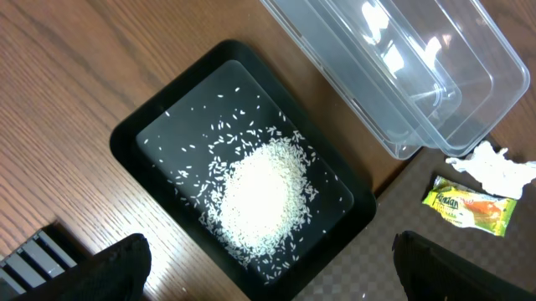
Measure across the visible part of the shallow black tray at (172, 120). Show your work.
True size ≈ 28.8 cm
Opposite edges: (167, 86), (330, 260)
Apparent size = sqrt((330 - 167)^2 + (260 - 86)^2) = 238 px
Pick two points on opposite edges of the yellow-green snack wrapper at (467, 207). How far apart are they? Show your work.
True size ≈ 5.3 cm
Opposite edges: (462, 227), (473, 191)
Apparent size = sqrt((473 - 462)^2 + (227 - 191)^2) = 38 px
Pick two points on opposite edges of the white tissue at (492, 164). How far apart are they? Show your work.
True size ≈ 5.6 cm
Opposite edges: (482, 186), (499, 150)
Apparent size = sqrt((499 - 482)^2 + (186 - 150)^2) = 40 px
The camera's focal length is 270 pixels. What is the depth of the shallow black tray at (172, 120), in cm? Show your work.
Depth = focal length * true size / apparent size = 270 * 28.8 / 238 = 32.7 cm
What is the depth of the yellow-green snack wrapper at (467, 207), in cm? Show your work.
Depth = focal length * true size / apparent size = 270 * 5.3 / 38 = 37.7 cm
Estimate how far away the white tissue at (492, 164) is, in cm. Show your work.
Depth = focal length * true size / apparent size = 270 * 5.6 / 40 = 37.8 cm
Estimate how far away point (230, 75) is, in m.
0.337
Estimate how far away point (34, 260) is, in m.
0.298
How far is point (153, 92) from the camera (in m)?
0.326
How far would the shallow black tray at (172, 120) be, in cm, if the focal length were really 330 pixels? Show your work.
Depth = focal length * true size / apparent size = 330 * 28.8 / 238 = 39.9 cm
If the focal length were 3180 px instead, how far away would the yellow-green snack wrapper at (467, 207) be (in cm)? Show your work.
Depth = focal length * true size / apparent size = 3180 * 5.3 / 38 = 443.5 cm
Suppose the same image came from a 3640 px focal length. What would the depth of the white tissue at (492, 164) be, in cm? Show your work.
Depth = focal length * true size / apparent size = 3640 * 5.6 / 40 = 509.6 cm
